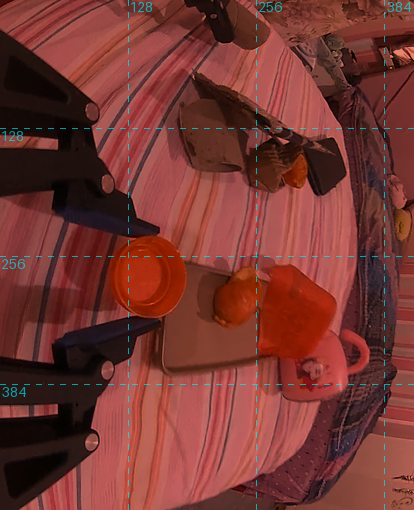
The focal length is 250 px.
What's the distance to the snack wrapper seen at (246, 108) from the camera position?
0.139m
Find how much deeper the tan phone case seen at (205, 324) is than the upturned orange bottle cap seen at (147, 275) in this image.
0.057m
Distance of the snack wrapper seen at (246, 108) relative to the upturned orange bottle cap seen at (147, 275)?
0.120m
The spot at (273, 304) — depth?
0.209m
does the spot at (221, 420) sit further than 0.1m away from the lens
yes
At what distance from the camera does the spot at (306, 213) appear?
0.303m
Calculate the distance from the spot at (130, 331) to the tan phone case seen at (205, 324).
0.089m
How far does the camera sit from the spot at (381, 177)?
1.000m
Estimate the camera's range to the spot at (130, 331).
0.092m
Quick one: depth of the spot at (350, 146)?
0.936m
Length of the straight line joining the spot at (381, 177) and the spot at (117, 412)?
1.384m
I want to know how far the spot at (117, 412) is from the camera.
0.121m
